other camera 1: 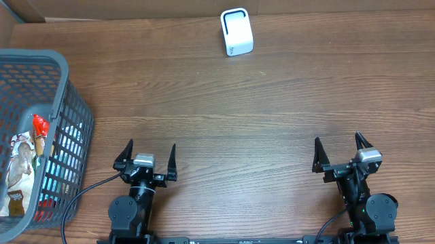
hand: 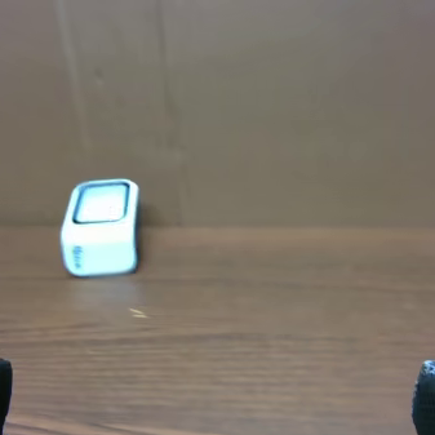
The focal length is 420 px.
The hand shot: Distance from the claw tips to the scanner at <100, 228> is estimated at 0.450 meters.
